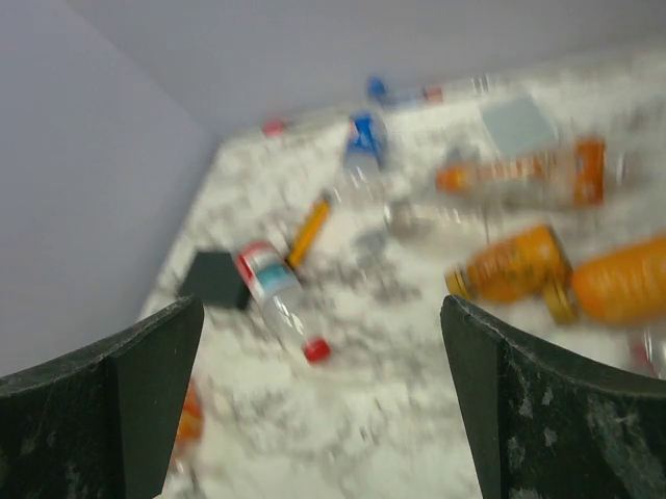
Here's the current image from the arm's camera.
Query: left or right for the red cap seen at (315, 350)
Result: Left
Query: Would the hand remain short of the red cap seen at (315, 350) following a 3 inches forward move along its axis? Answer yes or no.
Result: Yes
